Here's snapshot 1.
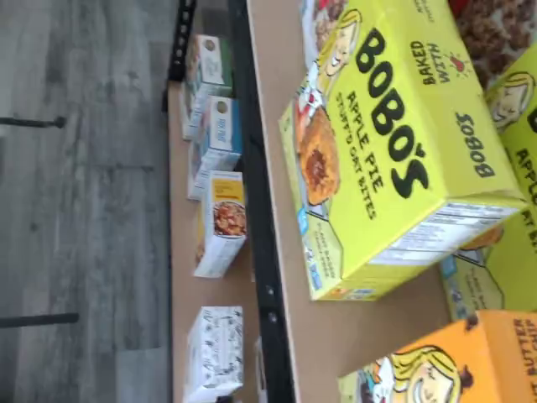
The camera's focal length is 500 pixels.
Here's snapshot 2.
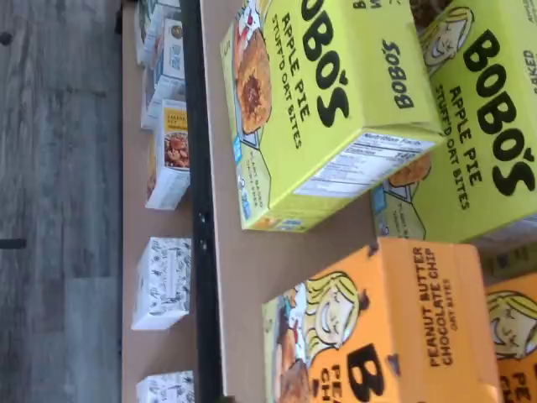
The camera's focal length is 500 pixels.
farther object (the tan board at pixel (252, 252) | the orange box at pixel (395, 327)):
The tan board
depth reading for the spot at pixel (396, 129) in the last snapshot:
227 millimeters
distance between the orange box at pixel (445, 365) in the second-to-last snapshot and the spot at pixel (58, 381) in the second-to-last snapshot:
888 millimeters
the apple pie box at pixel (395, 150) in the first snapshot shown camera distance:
257 millimeters
